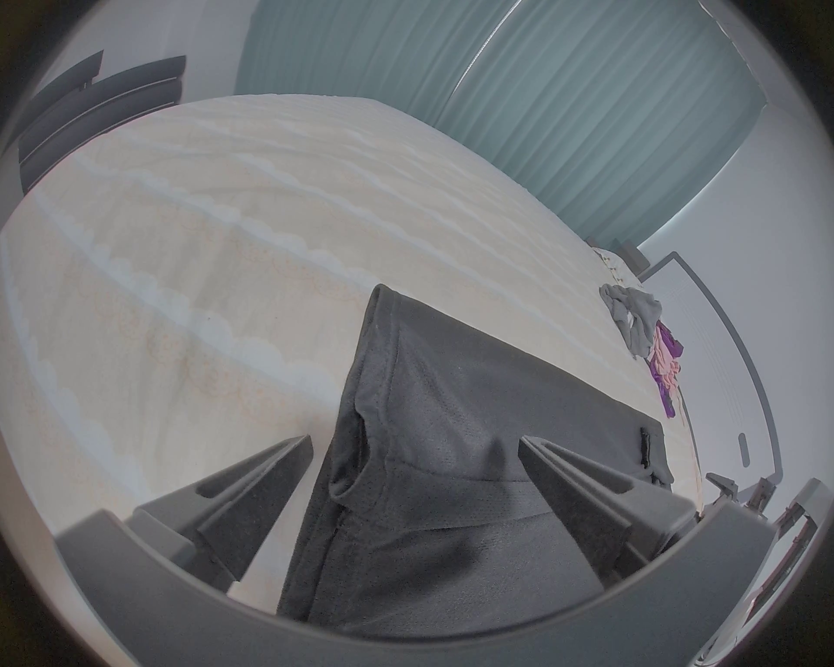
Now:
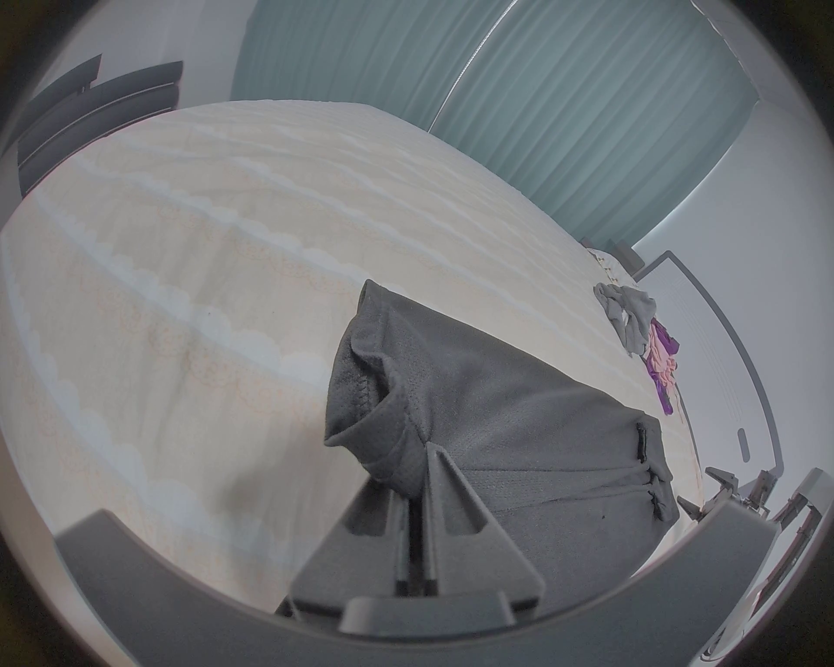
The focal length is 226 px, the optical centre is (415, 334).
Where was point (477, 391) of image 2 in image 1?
[484, 399]
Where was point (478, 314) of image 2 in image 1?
[486, 318]
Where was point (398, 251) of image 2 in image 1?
[405, 252]
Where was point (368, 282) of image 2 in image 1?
[378, 287]
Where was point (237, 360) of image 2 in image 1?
[239, 369]
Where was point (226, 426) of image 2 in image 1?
[229, 437]
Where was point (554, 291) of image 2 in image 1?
[561, 293]
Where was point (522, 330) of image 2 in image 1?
[530, 334]
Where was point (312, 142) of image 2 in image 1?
[316, 138]
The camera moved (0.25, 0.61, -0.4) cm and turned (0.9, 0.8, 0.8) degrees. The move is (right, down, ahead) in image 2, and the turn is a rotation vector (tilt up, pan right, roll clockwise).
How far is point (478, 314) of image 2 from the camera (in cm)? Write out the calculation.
Match in image 1: (486, 318)
Lens distortion: small
Corrected for the turn = (486, 318) rotated by (-0.9, -0.8, -0.8) degrees = (482, 321)
Disparity in y = 321 - 314 = 7 px, too small to triangulate
Depth ~ 19.5 cm
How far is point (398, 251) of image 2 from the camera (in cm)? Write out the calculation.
Match in image 1: (405, 252)
Lens distortion: small
Corrected for the turn = (405, 252) rotated by (-0.9, -0.8, -0.8) degrees = (401, 256)
Disparity in y = 256 - 251 = 5 px, too small to triangulate
Depth ~ 19.1 cm
